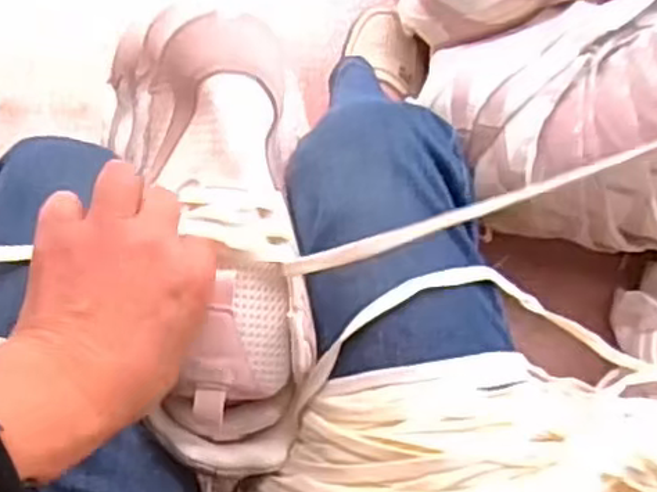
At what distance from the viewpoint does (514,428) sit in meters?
0.407

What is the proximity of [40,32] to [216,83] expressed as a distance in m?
0.624

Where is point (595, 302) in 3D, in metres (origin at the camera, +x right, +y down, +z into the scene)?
(0.275, 0.062, 0.907)

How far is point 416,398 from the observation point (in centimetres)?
41.8

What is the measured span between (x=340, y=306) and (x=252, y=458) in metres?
0.099

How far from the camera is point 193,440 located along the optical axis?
454mm

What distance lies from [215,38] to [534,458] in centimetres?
26.0

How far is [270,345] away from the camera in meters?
0.427

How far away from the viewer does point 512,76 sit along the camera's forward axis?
799 millimetres

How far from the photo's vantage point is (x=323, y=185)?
0.456 metres

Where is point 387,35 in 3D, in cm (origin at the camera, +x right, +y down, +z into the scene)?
(5.7, -21.5, 90.4)

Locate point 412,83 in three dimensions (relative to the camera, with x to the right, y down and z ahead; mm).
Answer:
(81, -160, 877)

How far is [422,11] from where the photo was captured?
849 millimetres

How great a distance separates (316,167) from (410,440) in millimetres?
157

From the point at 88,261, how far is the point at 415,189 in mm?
192

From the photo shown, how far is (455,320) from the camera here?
42.8 centimetres

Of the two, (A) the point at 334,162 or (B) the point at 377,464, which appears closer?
(B) the point at 377,464

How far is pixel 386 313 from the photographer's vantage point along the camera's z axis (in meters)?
0.420

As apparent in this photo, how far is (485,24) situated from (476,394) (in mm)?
515
